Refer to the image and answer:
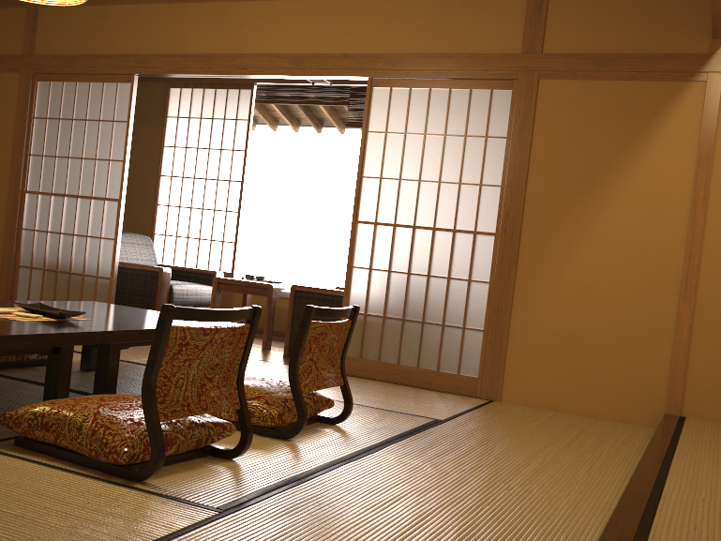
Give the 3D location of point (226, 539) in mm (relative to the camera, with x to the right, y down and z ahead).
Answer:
(-338, 679, 2079)

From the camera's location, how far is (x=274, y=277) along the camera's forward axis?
12.9 m

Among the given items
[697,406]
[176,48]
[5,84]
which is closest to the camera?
[697,406]

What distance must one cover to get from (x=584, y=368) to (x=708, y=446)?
3.73 feet

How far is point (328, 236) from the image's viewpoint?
14.1m

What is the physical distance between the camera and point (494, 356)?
5007mm

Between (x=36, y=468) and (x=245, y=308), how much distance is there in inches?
32.0

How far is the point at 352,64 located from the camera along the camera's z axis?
17.9ft

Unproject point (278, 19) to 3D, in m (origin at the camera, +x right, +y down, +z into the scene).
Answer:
(-0.56, -1.71, 5.70)

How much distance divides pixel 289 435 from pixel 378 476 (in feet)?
1.73

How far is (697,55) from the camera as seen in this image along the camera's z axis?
15.1ft

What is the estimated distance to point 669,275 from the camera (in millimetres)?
4641

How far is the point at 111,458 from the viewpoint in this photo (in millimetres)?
2497

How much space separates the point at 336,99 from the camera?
24.4 ft

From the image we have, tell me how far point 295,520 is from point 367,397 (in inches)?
90.8

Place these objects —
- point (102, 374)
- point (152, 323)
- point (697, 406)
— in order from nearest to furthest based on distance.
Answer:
point (102, 374) → point (152, 323) → point (697, 406)

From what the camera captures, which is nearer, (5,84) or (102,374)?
(102,374)

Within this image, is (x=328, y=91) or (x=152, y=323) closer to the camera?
(x=152, y=323)

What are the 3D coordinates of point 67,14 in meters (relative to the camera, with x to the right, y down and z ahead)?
(-2.26, -1.98, 6.45)

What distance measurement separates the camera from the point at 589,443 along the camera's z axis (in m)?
3.96

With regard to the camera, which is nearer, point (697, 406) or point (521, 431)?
point (521, 431)

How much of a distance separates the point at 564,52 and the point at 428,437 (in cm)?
253

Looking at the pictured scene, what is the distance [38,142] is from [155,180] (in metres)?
2.84
